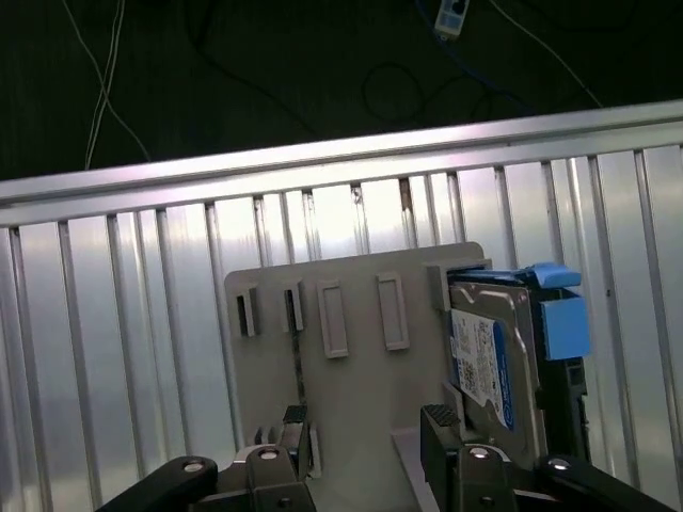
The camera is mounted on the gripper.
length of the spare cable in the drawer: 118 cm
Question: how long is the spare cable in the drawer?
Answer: 118 cm

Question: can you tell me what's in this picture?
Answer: a gripper is reaching over a grey slotted fixture that holds a hard drive in a black and blue caddy, all on a ribbed metal surface with some cables in the dark area beyond it.

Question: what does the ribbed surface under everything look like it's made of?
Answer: metal, probably aluminium

Question: What's the distance between the point at (145, 146) and the disk at pixel (487, 357), in centimetres?
Answer: approximately 118.0cm

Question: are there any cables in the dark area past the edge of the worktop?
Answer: yes, a few thin cables are lying there.

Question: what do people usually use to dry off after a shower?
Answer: a towel

